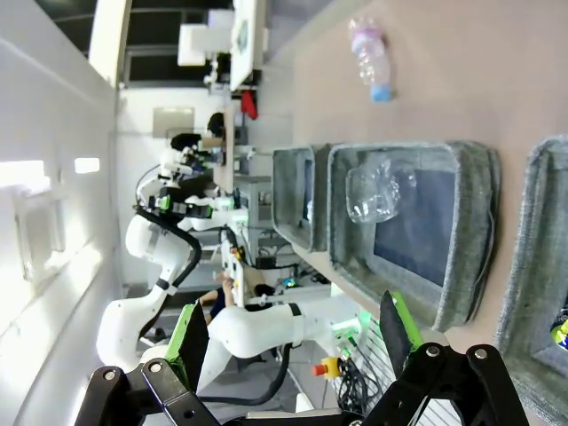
How far apart, point to point, are the spot at pixel (x=86, y=331) and the spot at pixel (x=445, y=218), in m? 4.23
How far apart, point to point, are the spot at pixel (x=136, y=156) and the spot at pixel (x=31, y=206), in m? 3.35
How far apart, point to point, are the spot at pixel (x=67, y=264) and the spot at pixel (x=463, y=379), in m? 3.79
Depth reading at the spot at pixel (x=463, y=379), in m? 0.09
